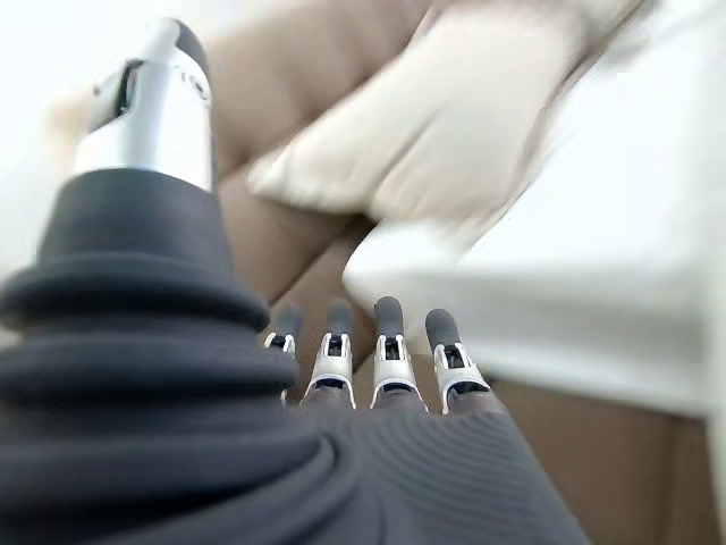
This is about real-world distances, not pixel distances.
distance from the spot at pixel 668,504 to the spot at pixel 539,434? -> Approximately 11.2 centimeters.
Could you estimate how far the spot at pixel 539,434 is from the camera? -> Approximately 39.8 centimeters.
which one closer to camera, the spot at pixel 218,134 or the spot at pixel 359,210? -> The spot at pixel 218,134.
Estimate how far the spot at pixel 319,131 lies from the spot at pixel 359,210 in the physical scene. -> Approximately 15.7 centimeters.
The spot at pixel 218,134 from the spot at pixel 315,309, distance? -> Approximately 31.7 centimeters.
